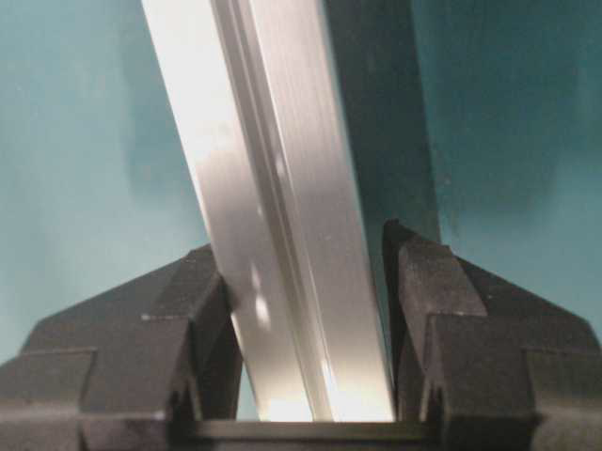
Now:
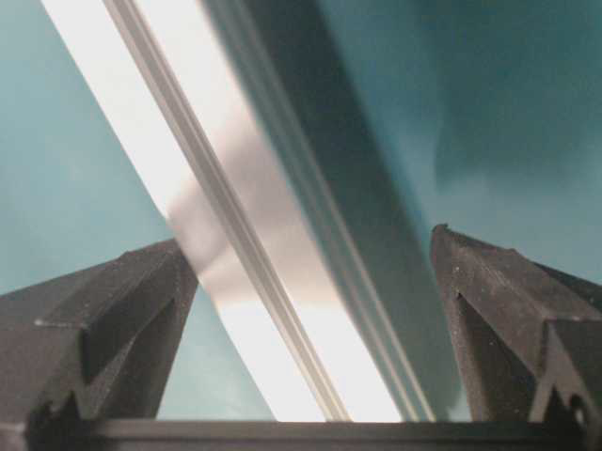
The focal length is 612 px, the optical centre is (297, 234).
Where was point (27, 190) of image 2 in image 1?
out of view
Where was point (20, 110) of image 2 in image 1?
out of view
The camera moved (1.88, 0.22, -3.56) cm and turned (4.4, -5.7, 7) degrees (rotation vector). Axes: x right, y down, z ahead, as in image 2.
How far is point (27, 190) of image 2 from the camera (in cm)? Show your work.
Match in image 1: out of view, so can't triangulate
Estimated depth ≈ 20.2 cm
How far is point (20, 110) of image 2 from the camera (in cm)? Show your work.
Match in image 1: out of view, so can't triangulate
Estimated depth ≈ 19.2 cm
